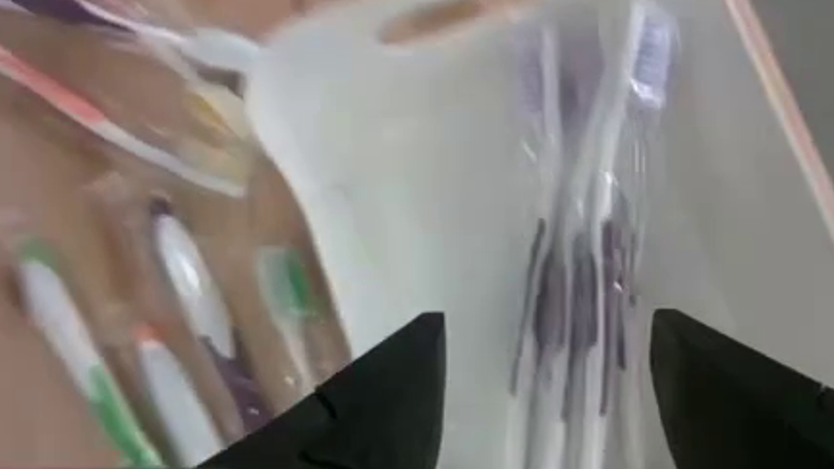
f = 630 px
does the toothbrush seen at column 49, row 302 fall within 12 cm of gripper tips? nope
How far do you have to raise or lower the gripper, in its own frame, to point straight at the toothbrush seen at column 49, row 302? 5.0 cm down
